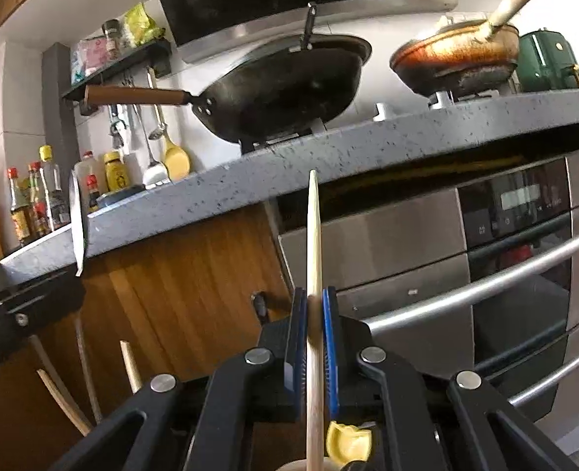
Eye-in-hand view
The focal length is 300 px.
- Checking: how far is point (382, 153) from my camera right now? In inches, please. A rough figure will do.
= 10
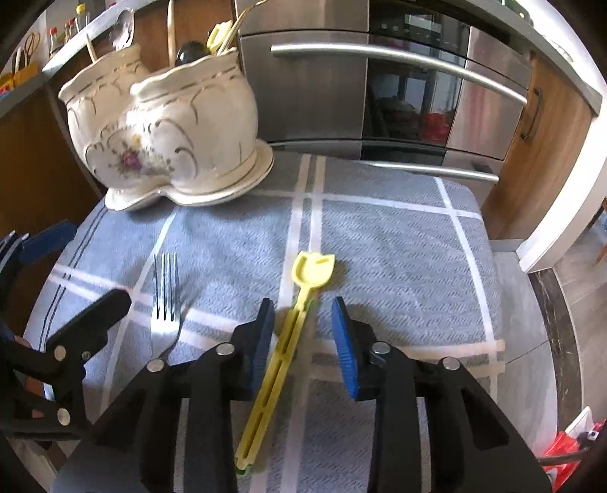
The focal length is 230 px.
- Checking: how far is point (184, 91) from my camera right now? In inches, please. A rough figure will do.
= 4
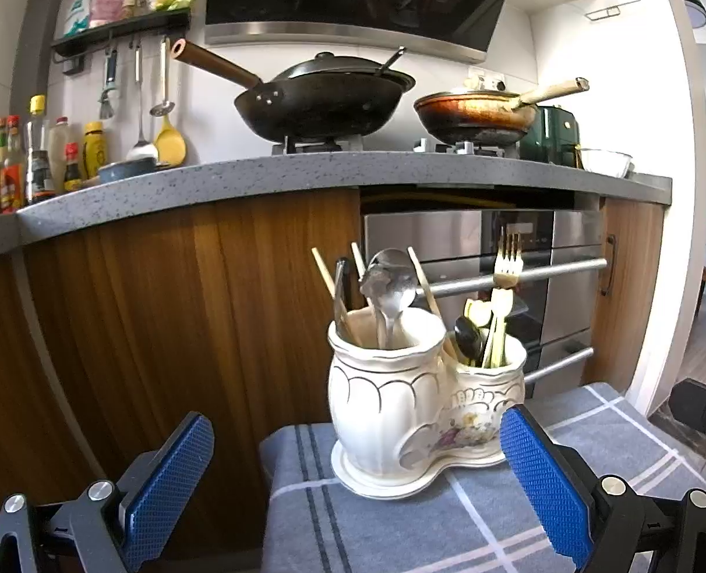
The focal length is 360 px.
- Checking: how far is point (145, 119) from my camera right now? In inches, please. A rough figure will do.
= 30
